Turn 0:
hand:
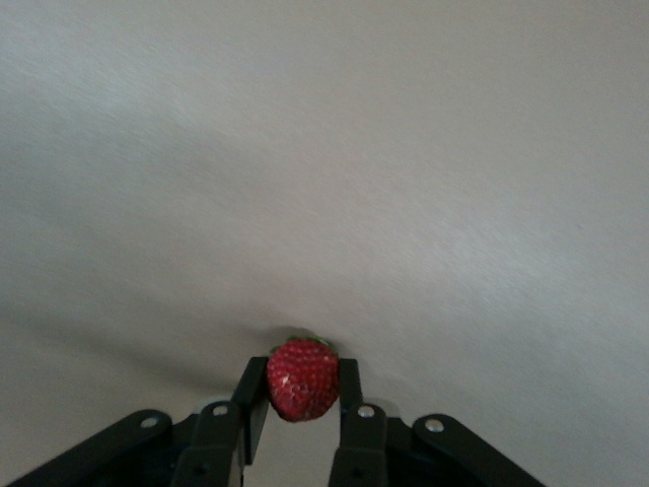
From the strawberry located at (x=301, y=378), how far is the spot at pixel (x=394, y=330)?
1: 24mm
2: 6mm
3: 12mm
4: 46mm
4: 46mm
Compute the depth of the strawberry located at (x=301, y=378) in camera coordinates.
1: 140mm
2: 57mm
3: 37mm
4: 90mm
1: 140mm
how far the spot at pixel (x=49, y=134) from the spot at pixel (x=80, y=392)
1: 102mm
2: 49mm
1: 102mm
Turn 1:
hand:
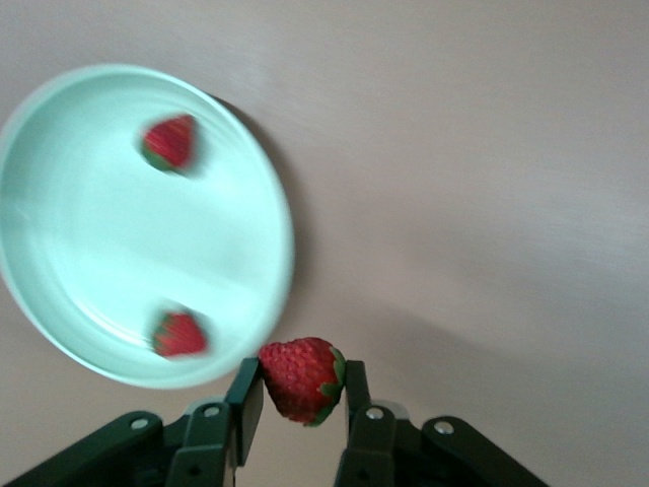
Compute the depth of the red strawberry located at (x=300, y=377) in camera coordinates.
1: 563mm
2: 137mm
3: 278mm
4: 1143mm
2: 137mm
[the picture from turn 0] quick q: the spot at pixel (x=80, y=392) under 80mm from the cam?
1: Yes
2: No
2: No
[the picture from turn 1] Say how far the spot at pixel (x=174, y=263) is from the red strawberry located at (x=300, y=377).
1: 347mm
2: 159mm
2: 159mm
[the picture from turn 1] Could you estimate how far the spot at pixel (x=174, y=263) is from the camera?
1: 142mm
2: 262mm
2: 262mm
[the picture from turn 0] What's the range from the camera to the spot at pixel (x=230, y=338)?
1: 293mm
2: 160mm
2: 160mm
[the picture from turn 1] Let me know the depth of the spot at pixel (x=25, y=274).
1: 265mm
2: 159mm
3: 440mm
1: 265mm
